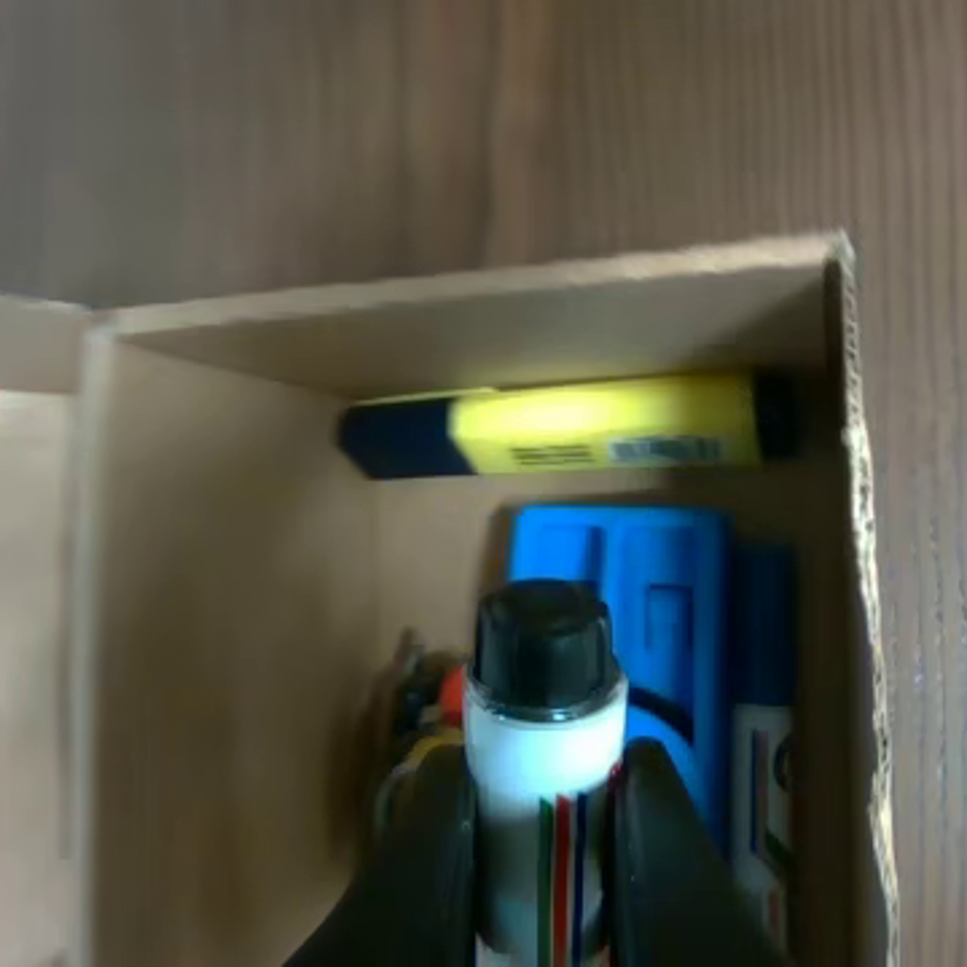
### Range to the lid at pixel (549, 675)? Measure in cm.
approx. 7.7 centimetres

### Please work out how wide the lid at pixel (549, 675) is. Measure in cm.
approx. 1.2 centimetres

